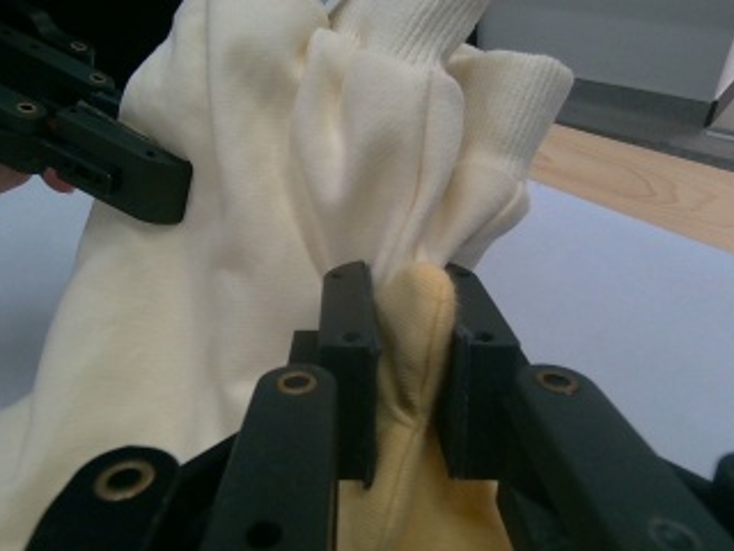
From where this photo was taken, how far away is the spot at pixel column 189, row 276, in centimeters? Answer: about 14.3cm
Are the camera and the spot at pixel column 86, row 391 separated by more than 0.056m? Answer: yes
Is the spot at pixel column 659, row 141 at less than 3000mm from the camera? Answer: yes
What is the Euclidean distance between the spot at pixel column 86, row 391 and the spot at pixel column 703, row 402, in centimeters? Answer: about 21.2cm
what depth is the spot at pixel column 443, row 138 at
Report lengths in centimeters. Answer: about 10.0cm
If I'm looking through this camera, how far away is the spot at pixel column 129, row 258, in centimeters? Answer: about 14.8cm
